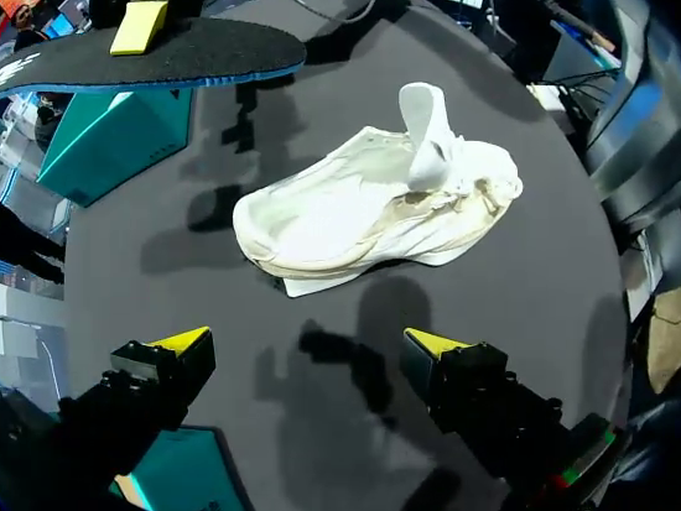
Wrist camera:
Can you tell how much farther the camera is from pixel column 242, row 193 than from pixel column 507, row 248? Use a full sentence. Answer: The distance from the camera to pixel column 242, row 193 minus the distance to pixel column 507, row 248 comes out to 4.5 centimeters.
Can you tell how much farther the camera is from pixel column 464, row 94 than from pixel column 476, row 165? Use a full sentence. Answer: The distance from the camera to pixel column 464, row 94 minus the distance to pixel column 476, row 165 comes out to 11.4 centimeters.
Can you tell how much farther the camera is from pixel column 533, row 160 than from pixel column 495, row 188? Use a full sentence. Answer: The distance from the camera to pixel column 533, row 160 minus the distance to pixel column 495, row 188 comes out to 7.0 centimeters.
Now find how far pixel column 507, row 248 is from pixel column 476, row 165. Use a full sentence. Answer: Going straight from pixel column 476, row 165 to pixel column 507, row 248 covers 11.6 centimeters.
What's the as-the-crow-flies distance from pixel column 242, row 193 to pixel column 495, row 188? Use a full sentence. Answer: Pixel column 495, row 188 lies at a distance from pixel column 242, row 193 of about 28.4 centimeters.
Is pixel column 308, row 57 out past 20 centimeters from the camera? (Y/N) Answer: Y.
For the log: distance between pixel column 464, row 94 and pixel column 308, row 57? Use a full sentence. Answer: From pixel column 464, row 94 to pixel column 308, row 57 it is 27.1 centimeters.
